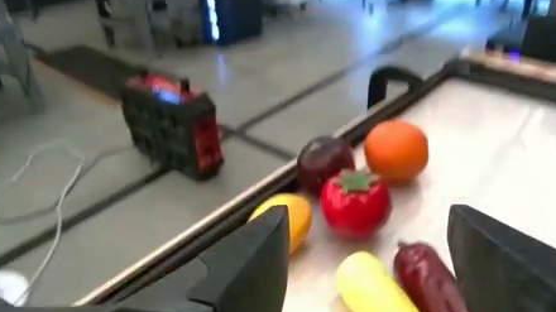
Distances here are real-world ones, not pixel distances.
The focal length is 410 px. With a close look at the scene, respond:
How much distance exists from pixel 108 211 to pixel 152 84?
609mm

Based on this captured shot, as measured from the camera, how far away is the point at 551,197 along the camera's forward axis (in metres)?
0.435

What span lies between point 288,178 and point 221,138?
1.928m

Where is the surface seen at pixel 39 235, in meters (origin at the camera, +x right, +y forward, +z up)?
(-0.973, 1.819, -0.329)

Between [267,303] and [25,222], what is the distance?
2.124 m

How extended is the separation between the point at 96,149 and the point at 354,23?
285.7 cm

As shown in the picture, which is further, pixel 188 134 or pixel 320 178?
pixel 188 134

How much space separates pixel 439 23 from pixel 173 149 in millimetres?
3253

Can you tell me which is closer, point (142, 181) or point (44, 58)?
point (142, 181)

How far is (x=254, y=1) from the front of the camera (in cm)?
372.8

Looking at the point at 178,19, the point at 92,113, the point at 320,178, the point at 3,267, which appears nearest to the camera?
the point at 320,178

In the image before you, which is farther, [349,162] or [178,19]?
[178,19]

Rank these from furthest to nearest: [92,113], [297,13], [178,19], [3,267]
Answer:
[297,13], [178,19], [92,113], [3,267]

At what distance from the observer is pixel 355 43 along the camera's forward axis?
3.629 m

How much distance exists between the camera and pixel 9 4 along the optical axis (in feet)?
14.405

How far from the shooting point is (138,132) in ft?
7.097

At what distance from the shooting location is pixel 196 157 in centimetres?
192.6

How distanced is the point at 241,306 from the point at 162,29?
13.113ft

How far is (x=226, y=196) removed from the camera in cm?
192.1

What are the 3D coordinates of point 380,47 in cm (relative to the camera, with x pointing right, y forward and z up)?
(91.5, 353.4, 96.2)

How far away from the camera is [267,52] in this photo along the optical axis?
11.614ft

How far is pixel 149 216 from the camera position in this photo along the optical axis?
1852 millimetres

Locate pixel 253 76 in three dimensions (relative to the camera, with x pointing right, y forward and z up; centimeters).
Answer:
(-17.4, 311.7, 59.6)
